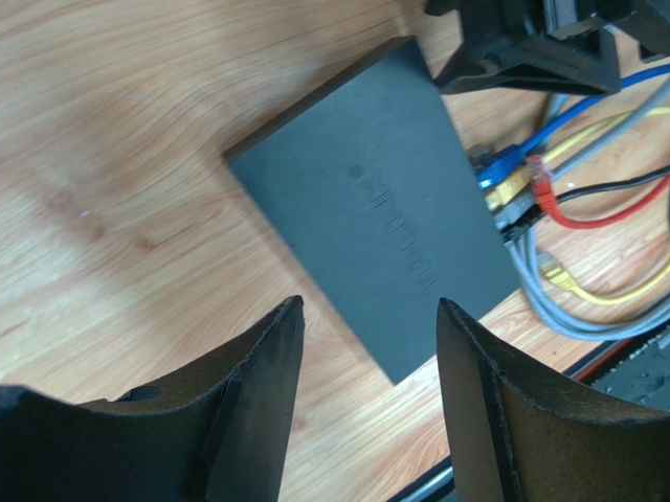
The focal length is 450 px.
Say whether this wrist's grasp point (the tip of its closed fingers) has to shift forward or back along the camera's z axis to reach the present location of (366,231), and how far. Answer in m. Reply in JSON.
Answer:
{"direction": "forward", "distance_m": 0.073}

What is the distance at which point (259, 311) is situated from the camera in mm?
243

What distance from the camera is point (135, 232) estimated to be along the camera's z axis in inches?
8.21

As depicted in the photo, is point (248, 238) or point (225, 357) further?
point (248, 238)

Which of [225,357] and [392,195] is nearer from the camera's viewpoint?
[225,357]

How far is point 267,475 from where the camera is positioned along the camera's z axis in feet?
0.325

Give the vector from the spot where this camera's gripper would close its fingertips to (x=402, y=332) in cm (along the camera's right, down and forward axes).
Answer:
(2.7, 2.6, 10.2)

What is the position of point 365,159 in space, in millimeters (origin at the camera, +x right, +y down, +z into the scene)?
(15, -42, 209)

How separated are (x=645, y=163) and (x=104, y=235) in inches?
13.73

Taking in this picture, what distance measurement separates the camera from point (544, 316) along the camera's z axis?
312 millimetres

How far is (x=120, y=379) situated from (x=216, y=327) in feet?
0.165

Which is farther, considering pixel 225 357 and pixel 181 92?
pixel 181 92

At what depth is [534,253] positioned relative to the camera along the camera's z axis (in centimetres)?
28.0

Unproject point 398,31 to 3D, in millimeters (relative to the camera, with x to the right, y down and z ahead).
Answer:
(31, -107, 218)

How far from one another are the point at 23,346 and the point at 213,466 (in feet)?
0.612

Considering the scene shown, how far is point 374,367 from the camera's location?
0.933ft

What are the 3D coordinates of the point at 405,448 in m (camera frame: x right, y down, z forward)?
(0.051, 0.143, 0.321)

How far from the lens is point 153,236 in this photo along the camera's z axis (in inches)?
8.34

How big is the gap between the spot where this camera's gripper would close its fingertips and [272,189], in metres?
0.079

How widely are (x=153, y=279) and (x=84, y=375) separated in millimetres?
57

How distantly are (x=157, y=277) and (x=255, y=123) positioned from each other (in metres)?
0.085

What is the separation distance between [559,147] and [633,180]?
0.305 ft

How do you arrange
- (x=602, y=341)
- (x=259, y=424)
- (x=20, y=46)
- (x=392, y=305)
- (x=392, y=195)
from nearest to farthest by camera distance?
(x=259, y=424) → (x=20, y=46) → (x=392, y=195) → (x=392, y=305) → (x=602, y=341)

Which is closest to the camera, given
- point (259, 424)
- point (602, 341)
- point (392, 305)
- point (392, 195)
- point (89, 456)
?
point (89, 456)

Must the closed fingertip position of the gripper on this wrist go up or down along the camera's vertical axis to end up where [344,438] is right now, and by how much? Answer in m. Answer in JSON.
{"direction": "down", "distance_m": 0.104}

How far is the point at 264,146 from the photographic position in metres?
0.192

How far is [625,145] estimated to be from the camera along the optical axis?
0.298m
